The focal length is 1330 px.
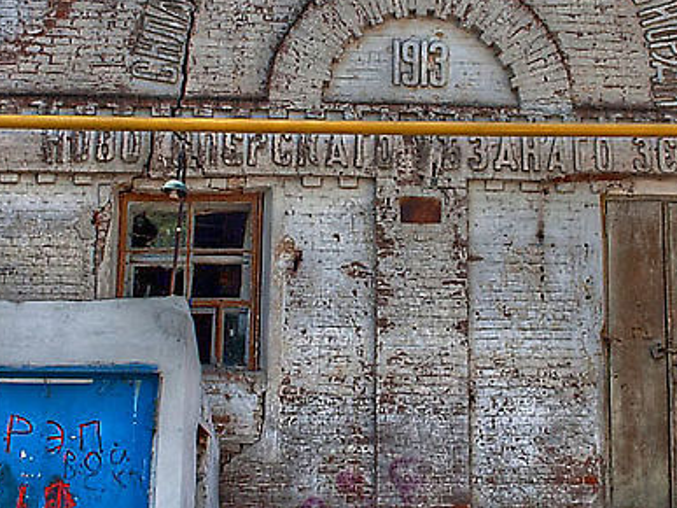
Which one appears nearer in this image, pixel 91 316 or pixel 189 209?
pixel 91 316

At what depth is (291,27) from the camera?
386 inches

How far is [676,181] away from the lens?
9.80 m

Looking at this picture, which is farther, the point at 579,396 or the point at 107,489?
the point at 579,396

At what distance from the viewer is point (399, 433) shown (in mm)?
9300

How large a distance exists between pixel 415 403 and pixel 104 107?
3.09 m

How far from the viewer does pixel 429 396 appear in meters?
9.35

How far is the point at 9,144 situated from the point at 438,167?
309cm

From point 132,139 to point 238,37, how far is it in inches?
43.0

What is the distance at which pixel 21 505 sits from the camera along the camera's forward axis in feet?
23.4

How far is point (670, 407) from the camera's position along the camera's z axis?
31.4 feet

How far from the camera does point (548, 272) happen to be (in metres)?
9.61

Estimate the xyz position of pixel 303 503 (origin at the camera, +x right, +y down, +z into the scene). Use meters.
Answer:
(-0.24, 1.70, 9.22)

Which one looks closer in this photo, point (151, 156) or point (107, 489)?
point (107, 489)

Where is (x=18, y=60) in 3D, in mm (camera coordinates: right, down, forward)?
(-2342, -1417, 9766)

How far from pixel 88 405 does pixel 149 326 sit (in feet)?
1.72

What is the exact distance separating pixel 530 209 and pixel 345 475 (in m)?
2.33

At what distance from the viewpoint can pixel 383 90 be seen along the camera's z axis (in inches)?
387

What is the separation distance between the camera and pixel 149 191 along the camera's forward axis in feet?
31.8

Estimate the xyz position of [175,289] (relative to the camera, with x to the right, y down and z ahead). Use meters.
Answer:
(-1.15, 0.25, 9.54)

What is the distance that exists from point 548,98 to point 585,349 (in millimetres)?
1867
